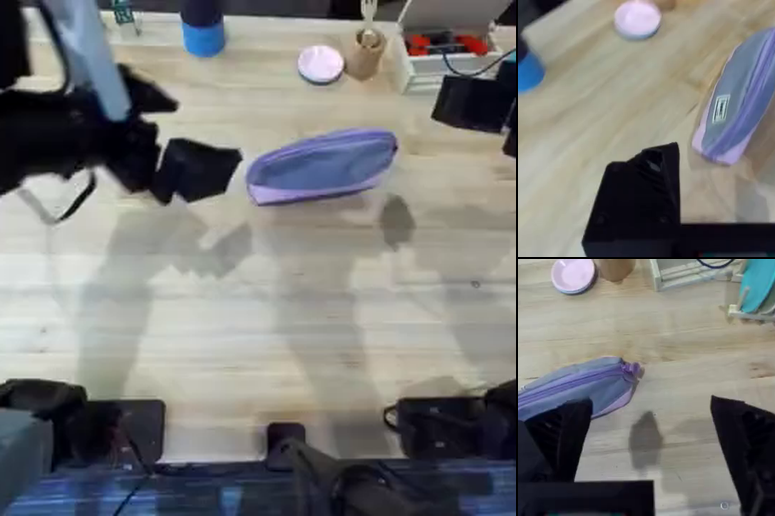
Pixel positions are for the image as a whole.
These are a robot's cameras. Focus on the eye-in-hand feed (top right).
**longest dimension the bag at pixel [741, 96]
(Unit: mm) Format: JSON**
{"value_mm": 208}

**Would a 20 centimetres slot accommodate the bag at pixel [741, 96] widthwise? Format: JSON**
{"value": true}

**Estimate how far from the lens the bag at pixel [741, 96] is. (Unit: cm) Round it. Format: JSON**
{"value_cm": 32}

